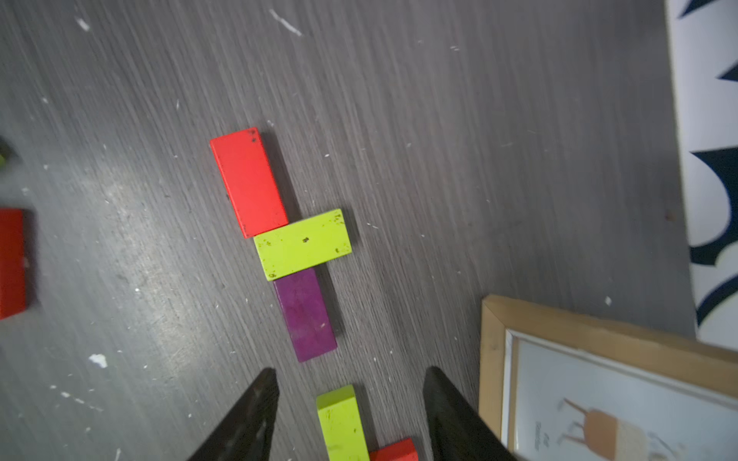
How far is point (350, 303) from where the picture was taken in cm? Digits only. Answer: 19.7
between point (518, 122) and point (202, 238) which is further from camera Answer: point (518, 122)
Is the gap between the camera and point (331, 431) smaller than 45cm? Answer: yes
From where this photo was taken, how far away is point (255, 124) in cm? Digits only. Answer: 17.6
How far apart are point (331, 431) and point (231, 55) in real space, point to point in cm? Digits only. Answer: 25.2
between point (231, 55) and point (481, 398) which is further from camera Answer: point (481, 398)
